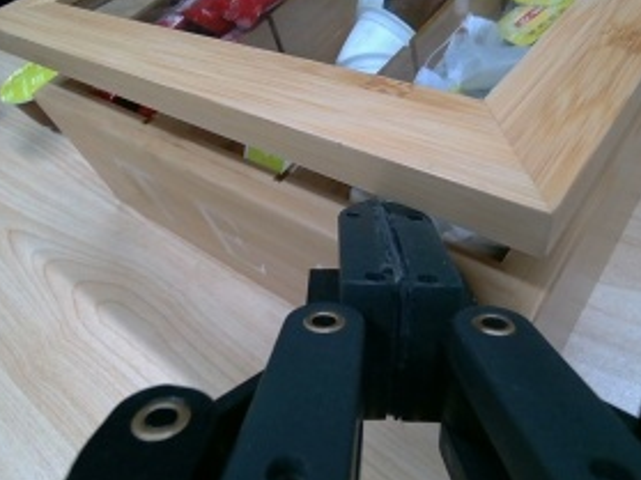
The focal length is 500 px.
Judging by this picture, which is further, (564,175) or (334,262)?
(334,262)

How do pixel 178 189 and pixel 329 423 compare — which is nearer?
pixel 329 423

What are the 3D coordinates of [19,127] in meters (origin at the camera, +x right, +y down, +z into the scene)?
(-0.218, -0.082, 0.366)

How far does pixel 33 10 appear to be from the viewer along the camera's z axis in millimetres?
213

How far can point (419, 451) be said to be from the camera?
6.36 inches

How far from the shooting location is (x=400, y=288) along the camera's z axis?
79mm

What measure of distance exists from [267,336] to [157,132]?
0.291ft

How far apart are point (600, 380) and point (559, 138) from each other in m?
0.111

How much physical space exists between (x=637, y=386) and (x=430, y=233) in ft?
0.374

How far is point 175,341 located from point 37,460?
6.6 centimetres

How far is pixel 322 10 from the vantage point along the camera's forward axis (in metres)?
0.228

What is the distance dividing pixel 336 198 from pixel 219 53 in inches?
2.38

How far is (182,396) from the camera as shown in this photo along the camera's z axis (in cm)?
6.2

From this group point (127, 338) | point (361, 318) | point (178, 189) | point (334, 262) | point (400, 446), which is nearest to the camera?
point (361, 318)

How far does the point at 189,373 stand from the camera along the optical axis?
0.664ft

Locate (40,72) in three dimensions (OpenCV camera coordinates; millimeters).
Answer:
(-181, -109, 326)

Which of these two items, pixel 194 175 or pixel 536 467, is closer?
pixel 536 467

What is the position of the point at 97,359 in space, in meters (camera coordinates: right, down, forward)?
(-0.096, 0.051, 0.219)

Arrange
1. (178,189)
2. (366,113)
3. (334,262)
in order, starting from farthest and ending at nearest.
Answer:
(178,189) > (334,262) > (366,113)

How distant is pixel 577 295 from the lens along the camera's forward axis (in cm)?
15.0

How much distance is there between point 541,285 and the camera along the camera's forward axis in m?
0.092

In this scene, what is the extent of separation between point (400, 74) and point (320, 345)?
0.412ft

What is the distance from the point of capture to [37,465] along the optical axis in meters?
0.196
